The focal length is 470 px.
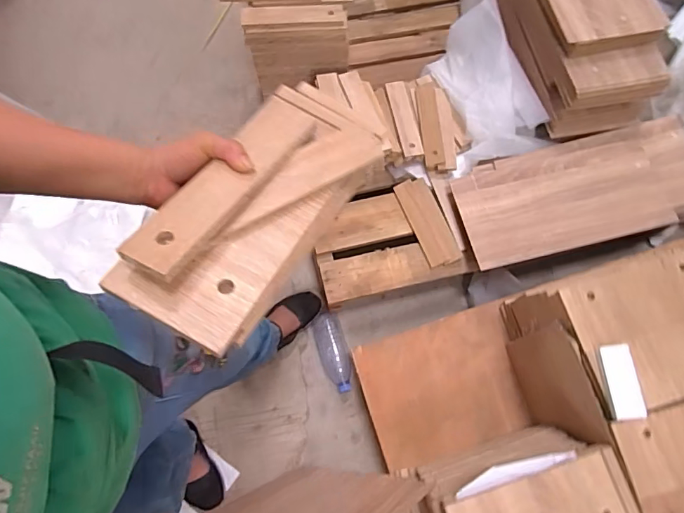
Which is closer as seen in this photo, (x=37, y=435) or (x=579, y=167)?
(x=37, y=435)

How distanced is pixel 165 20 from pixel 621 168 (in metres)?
1.444

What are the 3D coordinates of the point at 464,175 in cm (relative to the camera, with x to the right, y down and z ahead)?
(30.5, -20.0, 115.8)

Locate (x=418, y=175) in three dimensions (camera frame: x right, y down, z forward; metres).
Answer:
(0.198, -0.210, 1.209)

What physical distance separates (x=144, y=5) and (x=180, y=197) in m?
1.460

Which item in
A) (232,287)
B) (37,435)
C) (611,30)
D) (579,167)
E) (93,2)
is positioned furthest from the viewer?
(93,2)

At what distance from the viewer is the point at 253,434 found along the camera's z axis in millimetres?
1135

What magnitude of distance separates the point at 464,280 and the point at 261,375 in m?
0.594

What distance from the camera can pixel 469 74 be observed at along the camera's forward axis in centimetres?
124.9

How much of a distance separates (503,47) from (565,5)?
6.39 inches

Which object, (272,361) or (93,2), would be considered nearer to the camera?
(272,361)

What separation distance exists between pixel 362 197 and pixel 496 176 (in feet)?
1.113

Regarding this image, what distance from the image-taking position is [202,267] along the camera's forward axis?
1.397 feet

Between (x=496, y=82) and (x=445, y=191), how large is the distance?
317mm

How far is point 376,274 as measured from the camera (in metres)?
1.137

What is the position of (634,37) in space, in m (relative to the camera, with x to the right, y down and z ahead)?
(0.675, -0.505, 1.072)

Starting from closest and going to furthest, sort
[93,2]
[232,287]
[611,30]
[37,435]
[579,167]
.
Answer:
[37,435] < [232,287] < [611,30] < [579,167] < [93,2]

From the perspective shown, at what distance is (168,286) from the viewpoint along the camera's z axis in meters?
0.413

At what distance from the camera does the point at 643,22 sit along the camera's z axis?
1061mm

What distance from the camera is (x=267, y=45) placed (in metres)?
1.140

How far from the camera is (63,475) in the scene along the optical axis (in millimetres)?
323

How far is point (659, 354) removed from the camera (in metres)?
0.812

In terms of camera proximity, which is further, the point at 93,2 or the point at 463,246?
the point at 93,2
